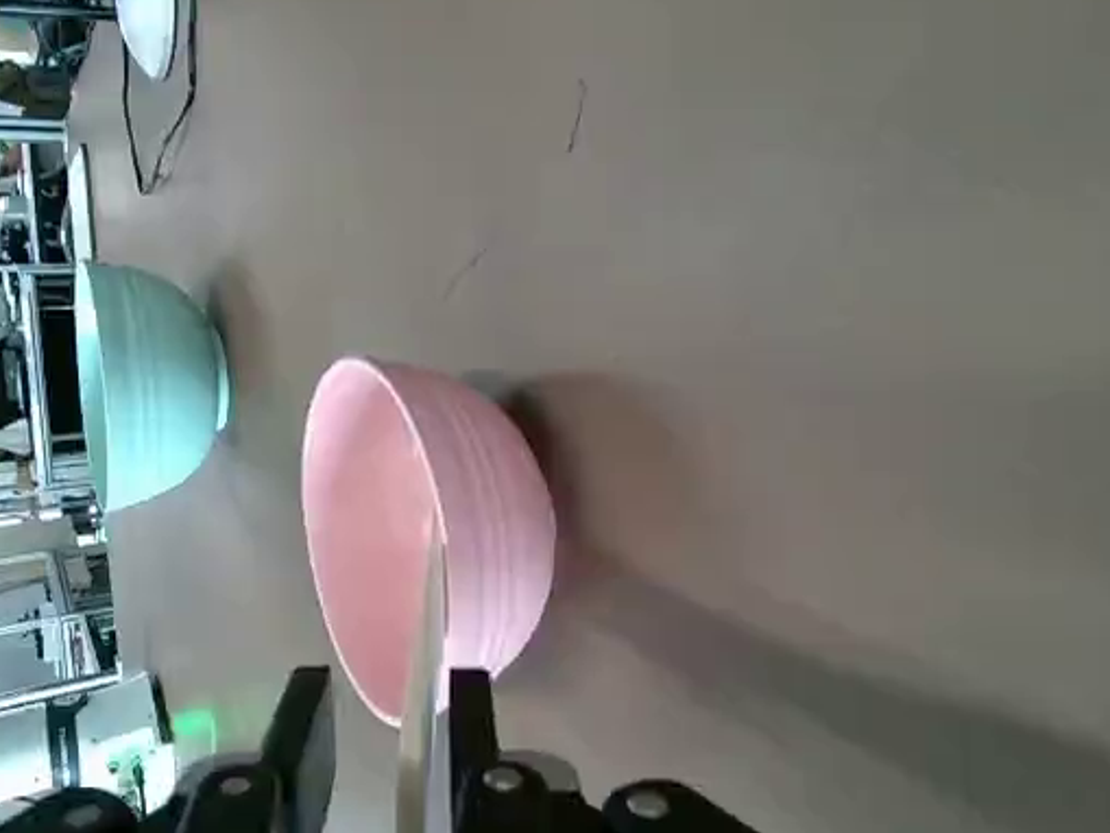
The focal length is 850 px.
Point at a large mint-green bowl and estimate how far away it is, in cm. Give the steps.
Pixel: (153, 365)
Opposite edges: (141, 271), (165, 490)
Span in the image = √((165 − 141)² + (490 − 271)²) = 220 px
Actual span ≈ 16.5 cm
Depth = focal length × actual span / span in the image = 850 × 16.5 / 220 = 63.8 cm
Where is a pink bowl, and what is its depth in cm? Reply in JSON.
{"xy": [389, 456], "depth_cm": 32.3}
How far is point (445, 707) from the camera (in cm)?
21.1
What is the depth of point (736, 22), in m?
0.19
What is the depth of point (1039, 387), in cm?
14.3
